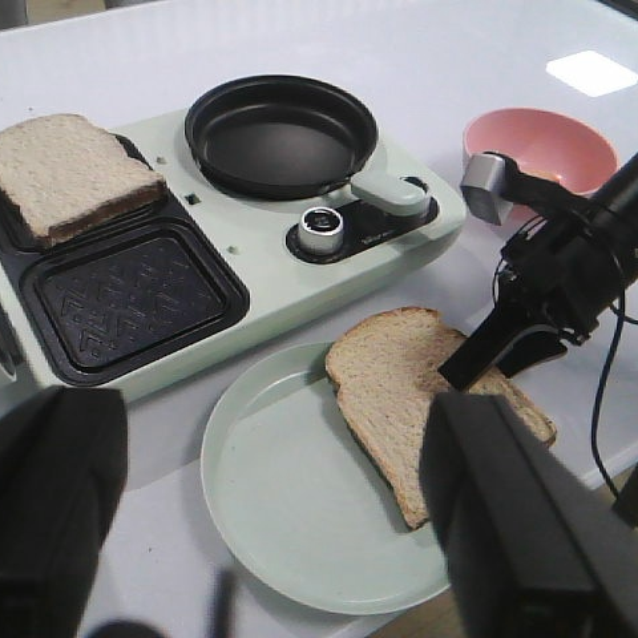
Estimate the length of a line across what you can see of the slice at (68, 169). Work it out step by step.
Actual size ≈ 10.0 cm
Edge pixels: (6, 197), (121, 146)
Size in the image = √((121 - 6)² + (197 - 146)²) = 126 px
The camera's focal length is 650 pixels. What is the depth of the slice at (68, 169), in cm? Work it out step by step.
Distance from the camera = focal length × actual size / size in the image = 650 × 10.0 / 126 = 51.6 cm
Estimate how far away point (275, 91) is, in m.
0.615
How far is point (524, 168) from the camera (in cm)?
63.6
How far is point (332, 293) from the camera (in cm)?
46.8
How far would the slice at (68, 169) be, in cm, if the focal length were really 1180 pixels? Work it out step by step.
Distance from the camera = focal length × actual size / size in the image = 1180 × 10.0 / 126 = 93.7 cm
